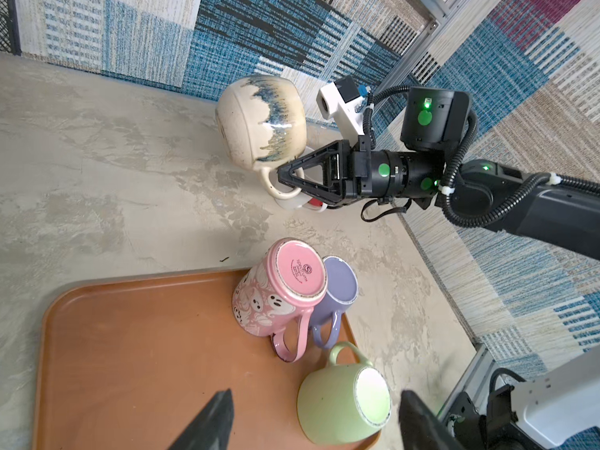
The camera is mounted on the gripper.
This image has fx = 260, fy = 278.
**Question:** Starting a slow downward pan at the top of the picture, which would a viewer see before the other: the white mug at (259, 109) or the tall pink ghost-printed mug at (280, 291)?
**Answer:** the white mug

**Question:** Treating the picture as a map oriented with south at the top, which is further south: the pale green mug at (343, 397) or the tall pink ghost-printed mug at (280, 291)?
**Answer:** the tall pink ghost-printed mug

